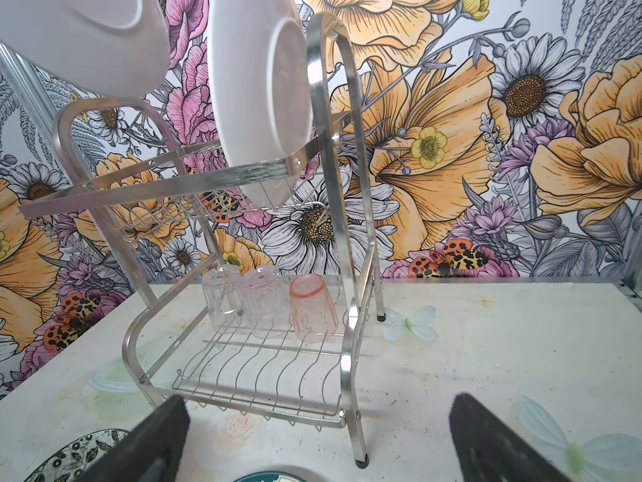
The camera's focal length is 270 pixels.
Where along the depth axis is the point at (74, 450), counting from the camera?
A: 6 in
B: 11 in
B
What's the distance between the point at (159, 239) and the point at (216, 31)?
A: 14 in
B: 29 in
B
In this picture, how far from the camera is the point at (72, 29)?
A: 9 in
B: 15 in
A
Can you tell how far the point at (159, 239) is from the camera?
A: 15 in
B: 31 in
B
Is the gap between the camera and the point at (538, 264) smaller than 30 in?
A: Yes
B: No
A
